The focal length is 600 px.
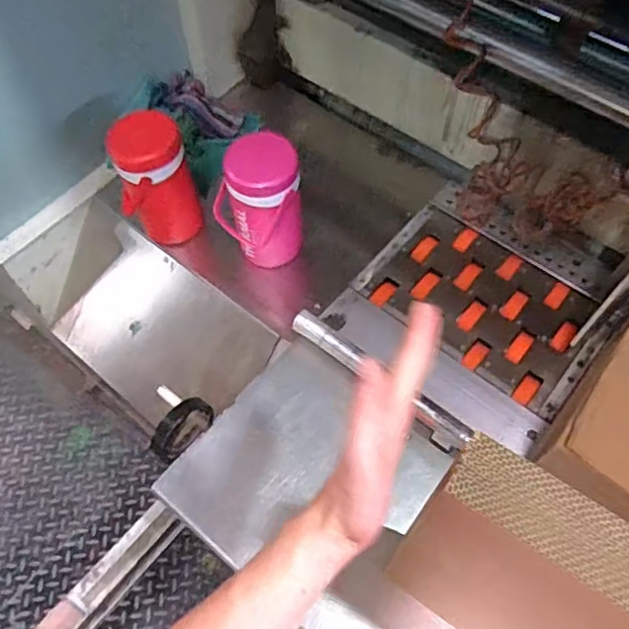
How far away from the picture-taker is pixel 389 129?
1328 millimetres

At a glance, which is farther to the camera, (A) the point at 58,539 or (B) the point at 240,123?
(A) the point at 58,539

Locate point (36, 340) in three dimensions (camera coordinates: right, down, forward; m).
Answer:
(-0.800, 0.075, 1.717)

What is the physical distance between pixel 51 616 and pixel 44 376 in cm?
91.0

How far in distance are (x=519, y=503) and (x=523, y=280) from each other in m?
0.790

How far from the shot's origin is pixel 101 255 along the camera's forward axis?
1.321 m

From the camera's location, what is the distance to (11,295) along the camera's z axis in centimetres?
209.1

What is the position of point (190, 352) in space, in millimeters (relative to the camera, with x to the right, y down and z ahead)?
(-237, 73, 1143)

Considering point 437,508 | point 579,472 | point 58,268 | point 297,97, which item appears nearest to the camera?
point 579,472

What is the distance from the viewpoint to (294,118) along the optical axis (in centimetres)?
146.2

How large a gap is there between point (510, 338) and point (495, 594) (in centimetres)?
43.0

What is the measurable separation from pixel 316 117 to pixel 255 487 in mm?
961

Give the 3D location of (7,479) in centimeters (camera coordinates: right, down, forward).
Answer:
(-81.5, 43.7, 158.6)

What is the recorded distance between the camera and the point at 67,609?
883 mm

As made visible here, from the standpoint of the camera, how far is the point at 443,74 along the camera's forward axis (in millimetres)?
1085

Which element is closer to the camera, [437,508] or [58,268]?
[437,508]

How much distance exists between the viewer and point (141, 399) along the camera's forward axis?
1.257 metres

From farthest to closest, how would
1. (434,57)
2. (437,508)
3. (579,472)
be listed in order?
(434,57)
(437,508)
(579,472)

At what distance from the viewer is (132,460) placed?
1530 mm

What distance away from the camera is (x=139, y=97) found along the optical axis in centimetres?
126.6

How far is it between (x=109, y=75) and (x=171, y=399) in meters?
0.662

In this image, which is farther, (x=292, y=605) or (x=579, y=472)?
(x=579, y=472)

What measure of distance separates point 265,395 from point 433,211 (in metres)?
0.553
